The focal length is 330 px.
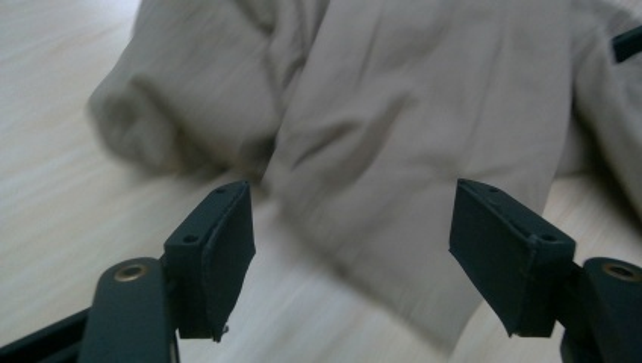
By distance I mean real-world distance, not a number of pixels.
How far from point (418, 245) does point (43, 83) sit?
27.9cm

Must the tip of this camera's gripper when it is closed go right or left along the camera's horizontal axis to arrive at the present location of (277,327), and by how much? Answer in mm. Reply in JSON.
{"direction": "left", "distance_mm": 30}

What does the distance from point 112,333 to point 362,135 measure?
16.1 centimetres

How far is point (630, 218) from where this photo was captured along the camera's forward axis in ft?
0.630

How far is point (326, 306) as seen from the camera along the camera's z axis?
154 mm

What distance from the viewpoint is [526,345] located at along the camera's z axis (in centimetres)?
14.4

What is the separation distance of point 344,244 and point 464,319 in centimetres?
6.6

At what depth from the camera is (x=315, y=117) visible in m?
0.193

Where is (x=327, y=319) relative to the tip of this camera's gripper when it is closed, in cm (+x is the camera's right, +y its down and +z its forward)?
(-0.7, 5.8, 3.8)

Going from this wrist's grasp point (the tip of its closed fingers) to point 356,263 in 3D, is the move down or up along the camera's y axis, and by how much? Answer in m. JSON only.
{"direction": "down", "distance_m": 0.035}

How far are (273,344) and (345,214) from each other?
0.073 metres

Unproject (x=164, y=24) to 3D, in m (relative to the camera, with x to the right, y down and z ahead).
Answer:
(-0.086, -0.087, 0.181)

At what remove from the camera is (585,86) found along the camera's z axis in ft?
0.761

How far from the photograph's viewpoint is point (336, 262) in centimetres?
16.6

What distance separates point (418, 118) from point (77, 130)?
0.221 m

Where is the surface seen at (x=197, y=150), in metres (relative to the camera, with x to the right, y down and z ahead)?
(-0.072, -0.018, 0.194)

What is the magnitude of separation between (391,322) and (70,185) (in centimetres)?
19.3

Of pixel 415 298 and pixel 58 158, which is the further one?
pixel 58 158

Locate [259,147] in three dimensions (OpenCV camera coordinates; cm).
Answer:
(-3.5, -1.9, 19.0)

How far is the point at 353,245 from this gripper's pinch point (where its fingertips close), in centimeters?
6.4

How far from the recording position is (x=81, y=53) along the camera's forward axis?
0.255 metres

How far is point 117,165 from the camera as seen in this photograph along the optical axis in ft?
0.648

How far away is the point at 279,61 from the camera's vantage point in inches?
7.92

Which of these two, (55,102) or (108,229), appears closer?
(108,229)

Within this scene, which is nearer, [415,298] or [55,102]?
[415,298]
